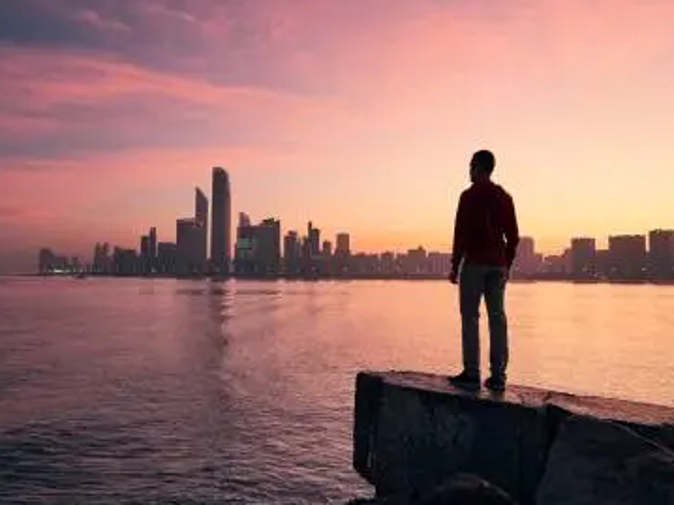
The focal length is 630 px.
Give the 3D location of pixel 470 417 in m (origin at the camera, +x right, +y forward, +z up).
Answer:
(1.40, 6.58, -1.73)

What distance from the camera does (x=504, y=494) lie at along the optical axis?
580cm

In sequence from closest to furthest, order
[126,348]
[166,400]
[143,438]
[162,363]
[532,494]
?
1. [532,494]
2. [143,438]
3. [166,400]
4. [162,363]
5. [126,348]

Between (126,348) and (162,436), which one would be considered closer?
(162,436)

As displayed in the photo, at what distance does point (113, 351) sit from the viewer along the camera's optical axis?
30.8m

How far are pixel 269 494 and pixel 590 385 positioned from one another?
14.9 metres

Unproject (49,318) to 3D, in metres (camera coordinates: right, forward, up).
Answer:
(-25.38, 55.92, -5.83)

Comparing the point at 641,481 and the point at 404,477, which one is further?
the point at 404,477

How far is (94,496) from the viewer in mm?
10208

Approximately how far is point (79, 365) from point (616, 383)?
20.7 meters

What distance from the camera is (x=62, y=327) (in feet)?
150

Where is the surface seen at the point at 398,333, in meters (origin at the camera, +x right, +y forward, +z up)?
(4.33, 43.65, -5.63)

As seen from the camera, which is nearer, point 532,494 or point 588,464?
point 588,464

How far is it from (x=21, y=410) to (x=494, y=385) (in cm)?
1416

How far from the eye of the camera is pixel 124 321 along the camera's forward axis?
5237 cm

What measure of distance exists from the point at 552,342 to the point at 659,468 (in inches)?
1352

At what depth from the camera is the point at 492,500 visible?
5726 mm

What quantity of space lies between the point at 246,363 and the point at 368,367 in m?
5.34

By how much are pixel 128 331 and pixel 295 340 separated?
13.5 m

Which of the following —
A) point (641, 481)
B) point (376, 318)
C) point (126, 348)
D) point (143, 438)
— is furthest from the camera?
point (376, 318)

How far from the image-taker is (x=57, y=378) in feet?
73.0

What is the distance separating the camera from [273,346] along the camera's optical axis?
33.5 metres

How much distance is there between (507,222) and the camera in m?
7.76
